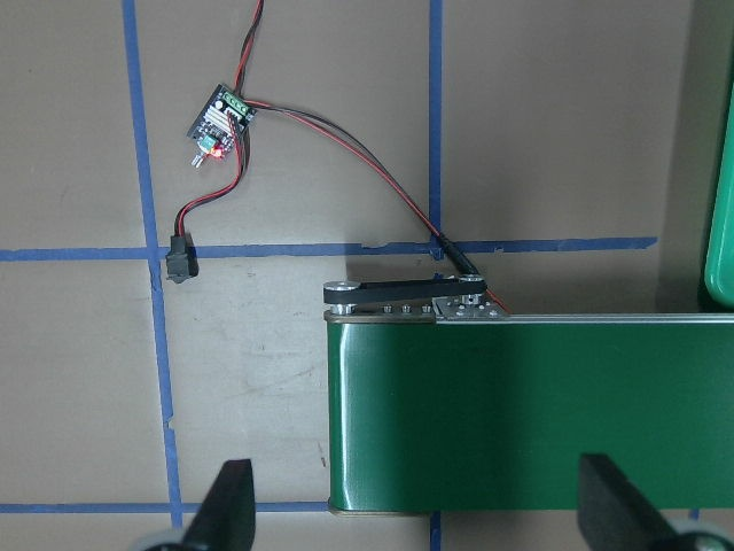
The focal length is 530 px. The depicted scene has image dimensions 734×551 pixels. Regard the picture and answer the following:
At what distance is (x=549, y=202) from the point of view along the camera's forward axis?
44.1 cm

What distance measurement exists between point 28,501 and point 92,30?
42.1 cm

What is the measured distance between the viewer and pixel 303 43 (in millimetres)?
418

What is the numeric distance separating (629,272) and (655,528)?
381 mm

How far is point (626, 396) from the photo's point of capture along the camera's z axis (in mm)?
394

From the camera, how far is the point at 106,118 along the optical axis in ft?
1.408

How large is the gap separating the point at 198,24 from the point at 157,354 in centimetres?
27.4

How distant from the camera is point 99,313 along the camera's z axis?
1.506 feet

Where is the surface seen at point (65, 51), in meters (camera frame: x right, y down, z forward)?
(-0.241, -0.179, 0.420)

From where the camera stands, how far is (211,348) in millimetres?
465

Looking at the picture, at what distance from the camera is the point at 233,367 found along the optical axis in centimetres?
46.8

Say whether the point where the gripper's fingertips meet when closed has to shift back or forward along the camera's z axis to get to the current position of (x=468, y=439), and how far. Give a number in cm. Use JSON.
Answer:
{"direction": "forward", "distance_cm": 23.8}

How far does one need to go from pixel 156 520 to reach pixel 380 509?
9.01 inches

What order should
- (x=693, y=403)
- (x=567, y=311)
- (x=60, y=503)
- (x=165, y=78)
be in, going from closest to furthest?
(x=693, y=403) → (x=165, y=78) → (x=567, y=311) → (x=60, y=503)

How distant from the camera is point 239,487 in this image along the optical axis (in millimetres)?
131

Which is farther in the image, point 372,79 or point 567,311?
point 567,311

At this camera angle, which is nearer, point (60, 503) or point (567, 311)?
point (567, 311)

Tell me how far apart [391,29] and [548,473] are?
36.3 centimetres

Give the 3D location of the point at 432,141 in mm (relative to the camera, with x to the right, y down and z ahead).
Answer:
(51, -110, 432)

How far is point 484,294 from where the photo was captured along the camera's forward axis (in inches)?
17.40

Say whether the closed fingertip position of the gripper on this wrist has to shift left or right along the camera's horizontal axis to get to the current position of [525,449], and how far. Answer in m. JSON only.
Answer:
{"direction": "right", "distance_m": 0.105}

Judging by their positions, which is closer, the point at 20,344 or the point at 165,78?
the point at 165,78

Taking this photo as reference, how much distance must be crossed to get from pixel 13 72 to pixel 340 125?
26.4cm

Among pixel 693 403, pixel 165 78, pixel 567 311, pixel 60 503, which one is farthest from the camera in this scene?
pixel 60 503

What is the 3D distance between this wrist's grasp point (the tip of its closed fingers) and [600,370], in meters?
0.278

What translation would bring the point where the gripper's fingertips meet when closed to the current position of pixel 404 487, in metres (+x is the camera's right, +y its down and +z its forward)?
(0.014, 0.102, 0.245)

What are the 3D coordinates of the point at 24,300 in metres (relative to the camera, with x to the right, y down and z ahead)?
(-0.298, 0.019, 0.457)
